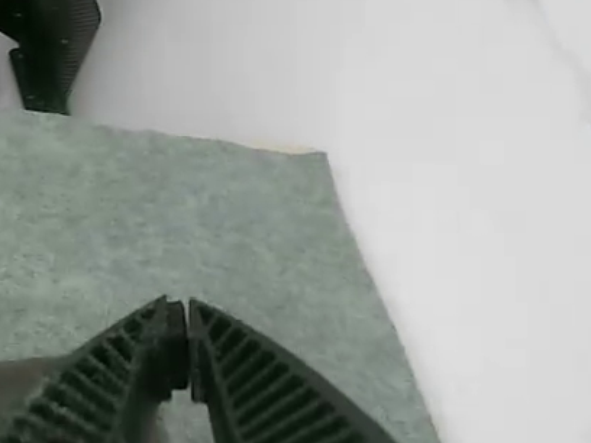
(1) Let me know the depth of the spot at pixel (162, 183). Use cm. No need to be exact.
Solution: 51 cm
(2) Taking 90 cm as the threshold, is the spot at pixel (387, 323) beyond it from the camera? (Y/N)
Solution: N
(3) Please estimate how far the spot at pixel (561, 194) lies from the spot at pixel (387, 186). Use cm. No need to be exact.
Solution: 15 cm
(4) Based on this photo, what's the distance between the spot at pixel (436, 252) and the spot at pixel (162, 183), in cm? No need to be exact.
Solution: 22 cm
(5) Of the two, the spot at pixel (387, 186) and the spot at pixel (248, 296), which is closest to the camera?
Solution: the spot at pixel (248, 296)
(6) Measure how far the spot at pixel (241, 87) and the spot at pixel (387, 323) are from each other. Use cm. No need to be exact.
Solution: 34 cm
